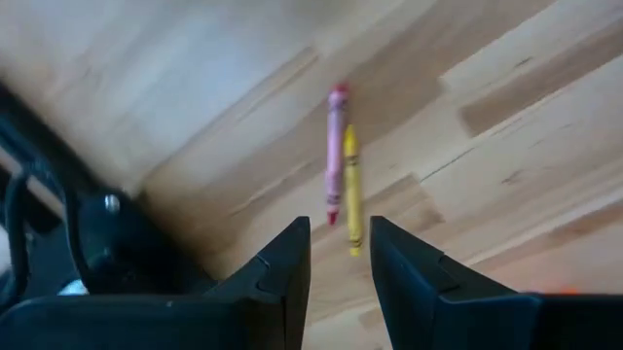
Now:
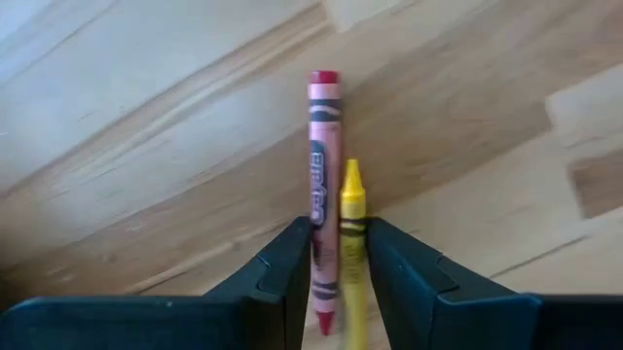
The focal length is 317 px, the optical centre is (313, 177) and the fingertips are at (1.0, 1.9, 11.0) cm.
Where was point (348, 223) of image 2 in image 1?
[348, 159]
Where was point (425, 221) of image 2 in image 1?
[384, 153]
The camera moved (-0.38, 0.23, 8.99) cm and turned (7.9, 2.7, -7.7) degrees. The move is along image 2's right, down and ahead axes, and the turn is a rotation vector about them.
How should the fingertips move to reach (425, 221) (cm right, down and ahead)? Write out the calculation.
Match in image 1: (384, 153)
Lens distortion: small
With the camera's turn undone = (384, 153) rotated by (-7.9, -2.7, 7.7) degrees = (368, 205)
Disparity in x = 368 - 425 = -57 px
Pixels from centre = 368 - 313 = 55 px
Depth = (focal length * move right - pixels from centre * move ahead) / disparity = (317 * (-0.38) - 55 * 8.99) / (-57) = (-120.46 - 494.45) / (-57) = -614.91 / (-57) = 10.8 cm
Right of the camera = (x - centre x) * depth / focal length = (425 - 313) * 10.8 / 317 = 3.8 cm
Down from the camera = (y - centre y) * depth / focal length = (221 - 177) * 10.8 / 317 = 1.5 cm
Offset = (right, down, depth) - fingertips = (3.8, 1.5, 10.8) - (1.0, 1.9, 11.0) = (2.8, -0.4, -0.2) cm
Between the fingers? maybe
